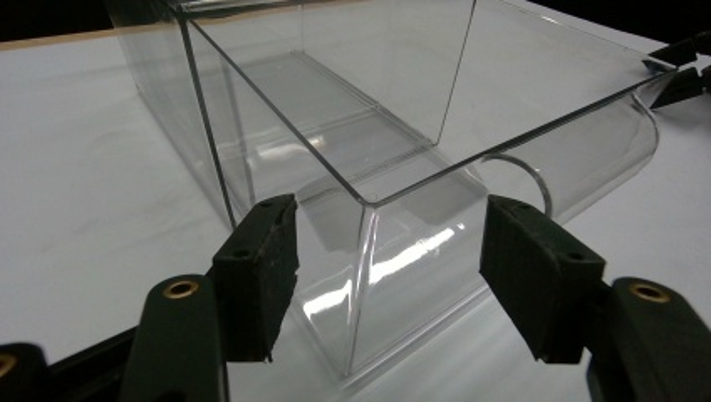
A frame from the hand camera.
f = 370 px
How far does the point at (121, 205) lie from the point of view of this shot?
(A) 7.7 cm
(B) 20.6 cm
(C) 12.6 cm
(D) 4.7 cm

(B) 20.6 cm

distance from camera to the point at (203, 257)?
(A) 9.2 cm
(B) 26.3 cm
(C) 18.5 cm
(D) 13.0 cm

(C) 18.5 cm

how about the point at (155, 278), is it farther than 33 cm from the camera
(A) No
(B) Yes

(A) No

